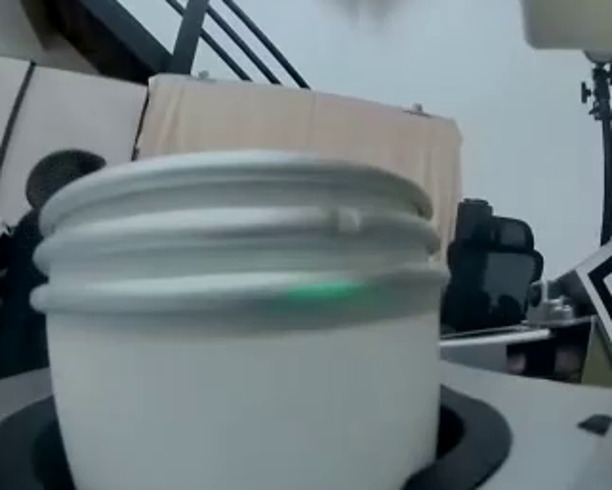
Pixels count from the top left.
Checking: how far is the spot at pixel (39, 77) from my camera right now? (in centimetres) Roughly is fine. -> ~103 centimetres
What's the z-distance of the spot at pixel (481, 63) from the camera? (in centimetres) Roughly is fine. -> ~203 centimetres
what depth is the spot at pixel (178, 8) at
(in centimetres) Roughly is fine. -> ~143 centimetres
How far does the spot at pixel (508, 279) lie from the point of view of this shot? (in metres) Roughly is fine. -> ~1.33 metres
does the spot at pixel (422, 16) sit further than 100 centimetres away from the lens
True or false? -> true
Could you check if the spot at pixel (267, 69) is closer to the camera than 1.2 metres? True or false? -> false
